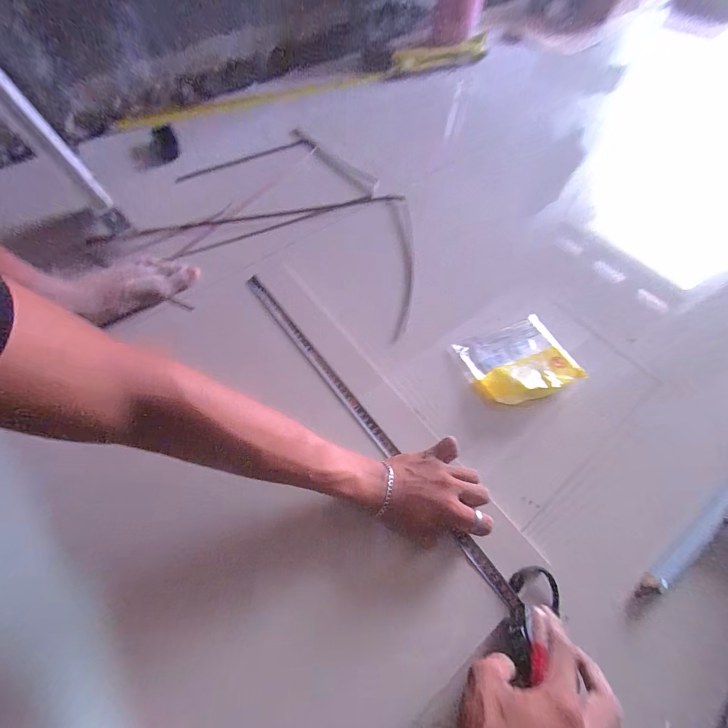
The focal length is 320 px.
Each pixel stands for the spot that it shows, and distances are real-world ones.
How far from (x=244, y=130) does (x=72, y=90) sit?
32.8 cm

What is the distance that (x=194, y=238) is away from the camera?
1.967 ft

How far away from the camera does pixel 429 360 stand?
1.716 ft

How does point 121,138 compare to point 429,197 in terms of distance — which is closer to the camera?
point 121,138

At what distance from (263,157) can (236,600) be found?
33.14 inches

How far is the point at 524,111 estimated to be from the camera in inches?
45.94

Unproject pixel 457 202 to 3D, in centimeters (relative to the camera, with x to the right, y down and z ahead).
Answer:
(46.9, -80.7, 158.1)

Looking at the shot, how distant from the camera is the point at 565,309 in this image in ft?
6.910

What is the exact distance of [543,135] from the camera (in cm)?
129.5

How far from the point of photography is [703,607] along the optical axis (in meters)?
0.361

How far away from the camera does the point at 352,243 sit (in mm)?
648

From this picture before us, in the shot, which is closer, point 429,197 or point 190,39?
point 190,39

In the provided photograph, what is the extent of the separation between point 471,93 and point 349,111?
1.364 feet

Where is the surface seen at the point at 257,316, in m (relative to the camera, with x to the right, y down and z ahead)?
(-0.179, -0.079, 0.531)

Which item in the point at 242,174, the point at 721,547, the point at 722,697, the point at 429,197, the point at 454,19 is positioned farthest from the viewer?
the point at 429,197

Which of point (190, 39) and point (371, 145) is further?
point (371, 145)

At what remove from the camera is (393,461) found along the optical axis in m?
0.398

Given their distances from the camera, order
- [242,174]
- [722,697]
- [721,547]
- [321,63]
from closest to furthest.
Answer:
[722,697] < [721,547] < [242,174] < [321,63]

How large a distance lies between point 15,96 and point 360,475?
667mm

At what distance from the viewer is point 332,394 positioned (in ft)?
1.522

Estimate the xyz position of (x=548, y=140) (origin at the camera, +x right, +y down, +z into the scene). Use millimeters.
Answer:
(787, -949, 1342)

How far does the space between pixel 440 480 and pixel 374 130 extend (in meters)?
1.207

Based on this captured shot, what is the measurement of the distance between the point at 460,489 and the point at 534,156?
1610 millimetres
